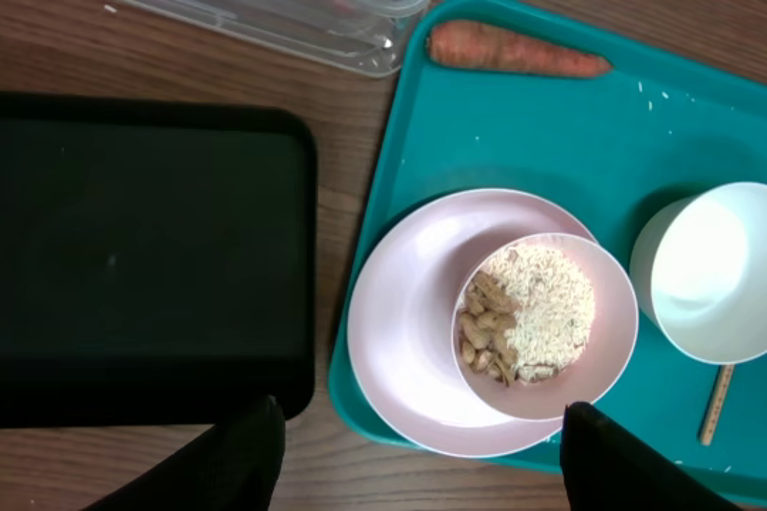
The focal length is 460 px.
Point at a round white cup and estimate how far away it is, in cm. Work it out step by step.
Location: (725, 253)
Endpoints: (701, 194), (757, 357)
Apparent size = √((757 − 701)² + (357 − 194)²) = 172 px
Actual size ≈ 11.6 cm
Distance from the camera = focal length × actual size / apparent size = 460 × 11.6 / 172 = 31.0 cm
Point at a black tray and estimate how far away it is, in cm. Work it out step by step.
Location: (144, 199)
Endpoints: (142, 102), (142, 423)
Apparent size = 423 − 102 = 321 px
Actual size ≈ 20.0 cm
Distance from the camera = focal length × actual size / apparent size = 460 × 20.0 / 321 = 28.7 cm
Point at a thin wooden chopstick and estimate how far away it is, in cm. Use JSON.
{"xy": [715, 406], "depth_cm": 35.8}
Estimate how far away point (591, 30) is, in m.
0.292
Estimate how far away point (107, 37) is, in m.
0.273
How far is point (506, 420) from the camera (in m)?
0.329
